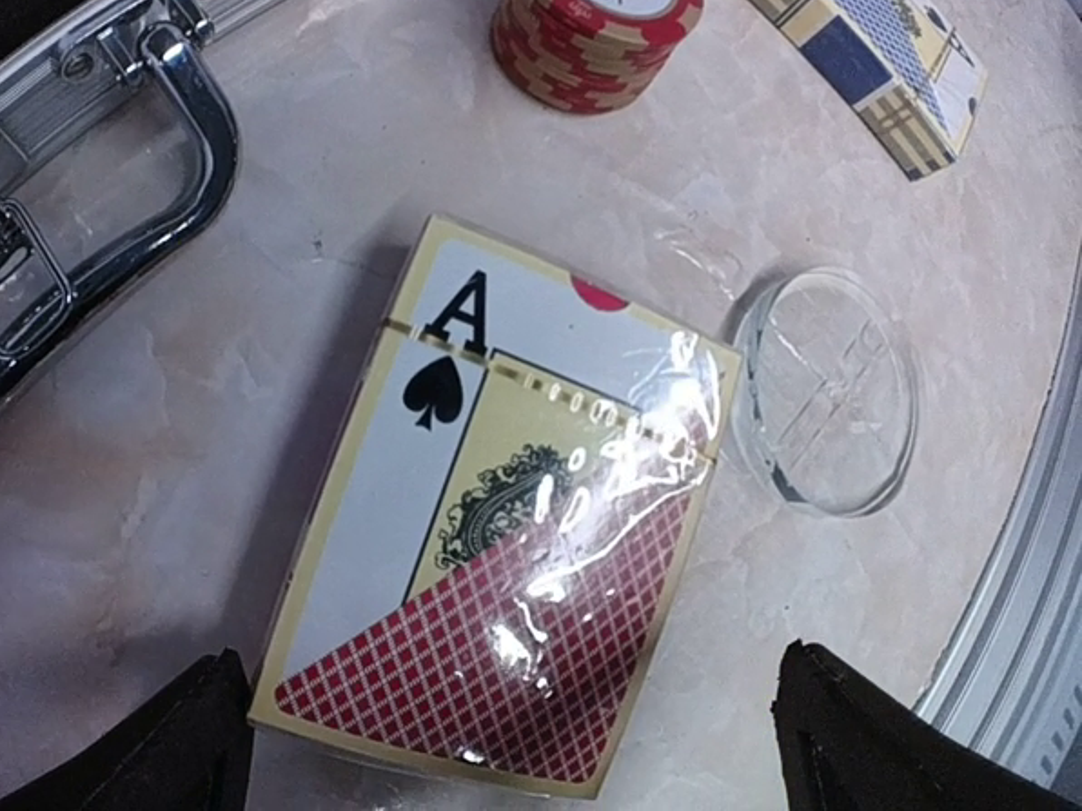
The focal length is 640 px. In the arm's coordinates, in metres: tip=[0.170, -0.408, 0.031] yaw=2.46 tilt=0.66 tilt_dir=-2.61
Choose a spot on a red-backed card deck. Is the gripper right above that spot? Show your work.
Red-backed card deck: at (491, 557)
Where the gripper would land: (503, 684)
Gap right in the picture ≈ -0.002 m
Gap up in the picture ≈ 0.022 m
Picture right, in the arm's axes = (cos(yaw), sin(yaw)) = (cos(2.46), sin(2.46)) = (-0.777, 0.630)
Picture up, in the arm's axes = (-sin(yaw), cos(yaw)) = (-0.630, -0.777)
Move = gap right × picture right + gap up × picture up = -0.002 × (-0.777, 0.630) + 0.022 × (-0.630, -0.777) = (-0.012, -0.018) m
Target = tip + move = (0.170, -0.408) + (-0.012, -0.018) = (0.158, -0.426) m
Length of the move = √((-0.012)² + (-0.018)²) = 0.022 m
Lined up (within 0.02 m)? 0.022 ≥ 0.02, so no
